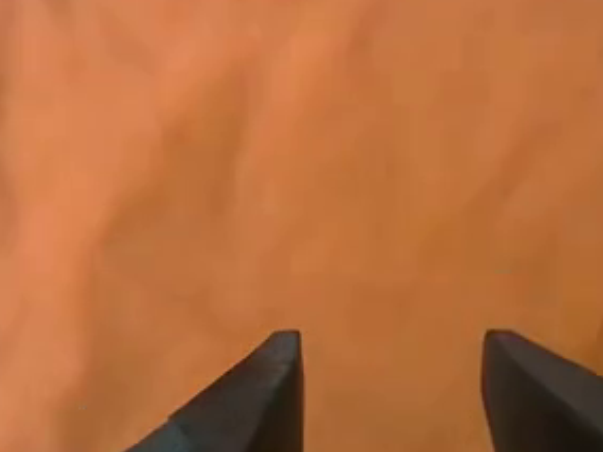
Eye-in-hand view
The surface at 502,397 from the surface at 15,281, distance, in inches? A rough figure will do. 5 in
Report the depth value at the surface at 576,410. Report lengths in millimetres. 75 mm
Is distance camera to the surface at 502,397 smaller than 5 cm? nope
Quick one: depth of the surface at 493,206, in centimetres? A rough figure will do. 15 cm
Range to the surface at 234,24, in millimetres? 178 mm
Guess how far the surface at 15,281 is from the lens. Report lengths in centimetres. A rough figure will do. 17 cm
